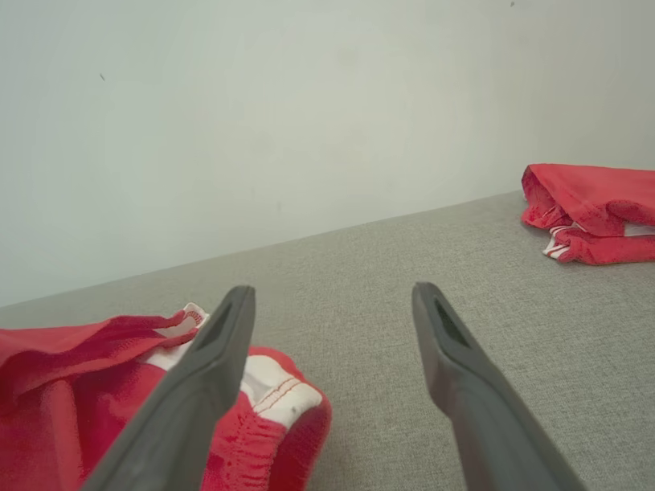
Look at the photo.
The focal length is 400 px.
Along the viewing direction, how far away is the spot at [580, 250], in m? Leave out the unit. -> 0.280
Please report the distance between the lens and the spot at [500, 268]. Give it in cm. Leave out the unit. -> 30.6
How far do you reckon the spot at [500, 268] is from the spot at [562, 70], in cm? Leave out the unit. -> 39.9
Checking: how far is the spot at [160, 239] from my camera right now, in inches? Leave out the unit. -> 26.7
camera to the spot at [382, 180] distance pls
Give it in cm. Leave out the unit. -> 61.8
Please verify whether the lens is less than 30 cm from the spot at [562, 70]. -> No.
